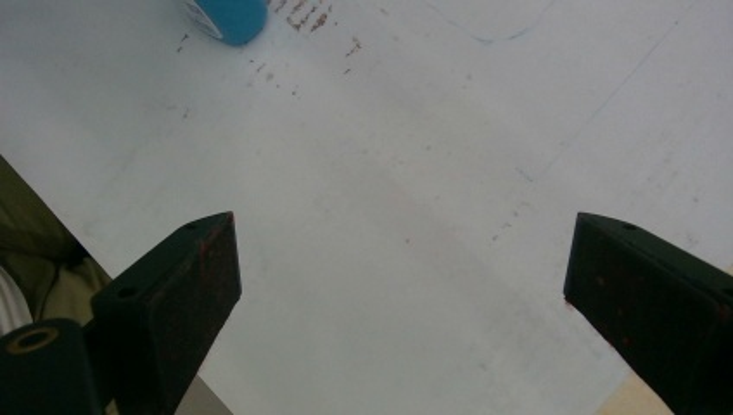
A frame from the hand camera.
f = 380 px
Input: the camera and pixel (165,222) more than 20 centimeters apart?
A. No
B. Yes
Output: B
Input: For pixel (197,168) and pixel (704,294), whose distance to the camera is larger?
A. pixel (704,294)
B. pixel (197,168)
Output: B
Input: In terms of distance to the camera, which is greater: pixel (56,31) or pixel (642,82)?
A. pixel (56,31)
B. pixel (642,82)
Output: A
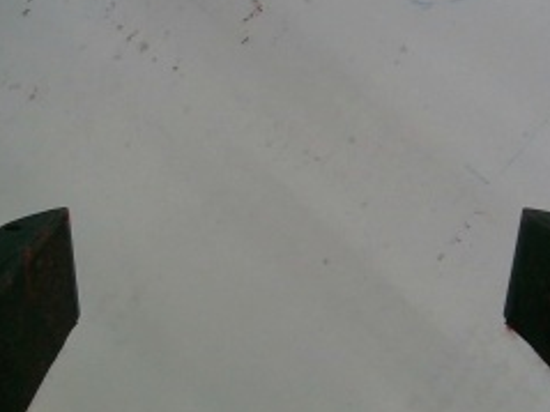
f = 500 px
Input: the camera and pixel (401,371) more than 10 centimeters apart?
A. Yes
B. No
Output: A
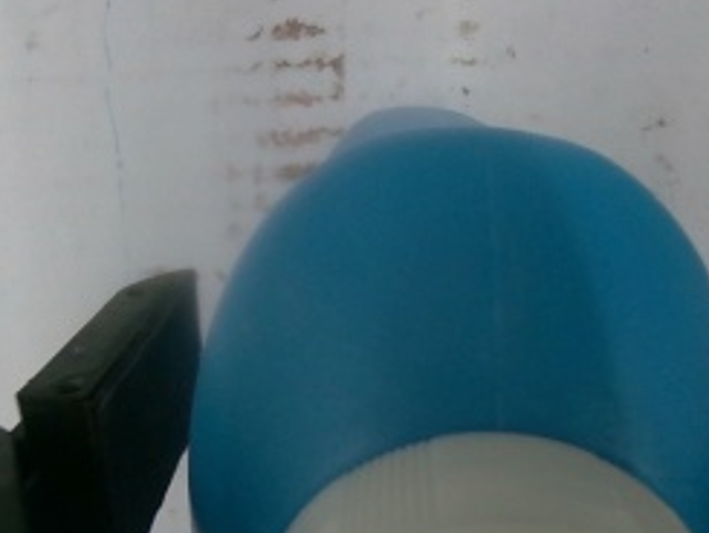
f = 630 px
Input: the camera and pixel (94,36) more than 13 centimeters apart?
A. Yes
B. No
Output: A
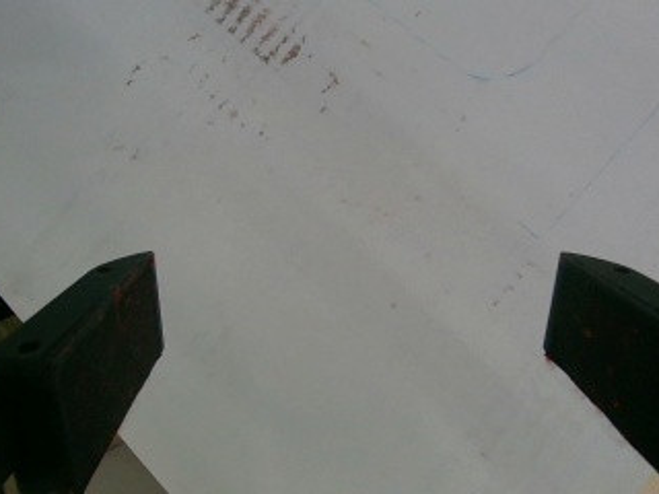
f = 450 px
Input: the camera and pixel (169,311) more than 40 centimeters apart?
A. No
B. Yes
Output: A
